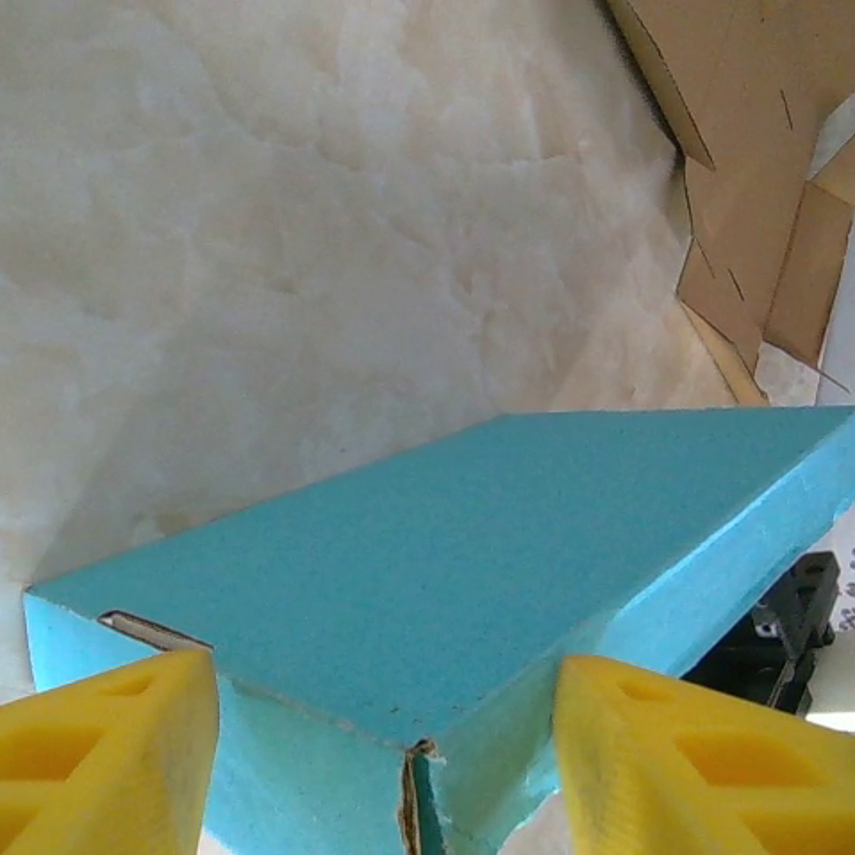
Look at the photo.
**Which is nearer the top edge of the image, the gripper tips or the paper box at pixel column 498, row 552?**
The paper box at pixel column 498, row 552.

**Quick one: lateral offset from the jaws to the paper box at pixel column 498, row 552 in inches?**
0.9 inches right.

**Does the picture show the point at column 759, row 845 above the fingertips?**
No.

